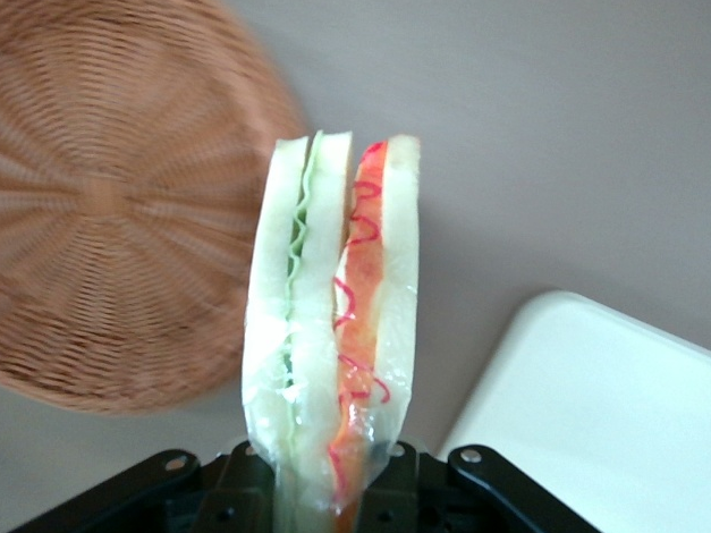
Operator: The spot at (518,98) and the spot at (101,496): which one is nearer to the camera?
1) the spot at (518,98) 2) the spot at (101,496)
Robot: 2)
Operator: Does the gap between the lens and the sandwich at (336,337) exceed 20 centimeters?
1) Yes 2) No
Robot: 2)
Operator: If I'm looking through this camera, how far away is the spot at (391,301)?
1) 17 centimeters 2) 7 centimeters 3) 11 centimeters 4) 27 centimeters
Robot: 3)
